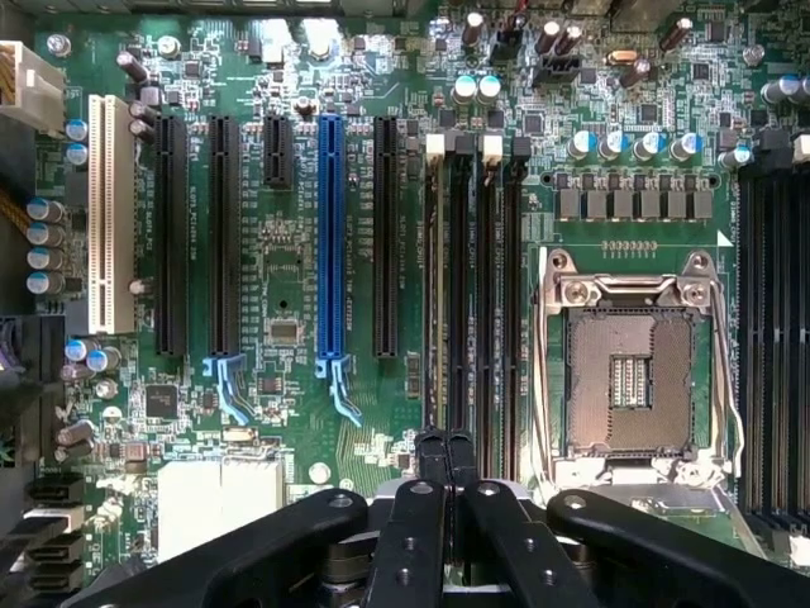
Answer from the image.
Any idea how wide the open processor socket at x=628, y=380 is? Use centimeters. 7.7 cm
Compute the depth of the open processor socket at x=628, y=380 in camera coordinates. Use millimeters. 194 mm
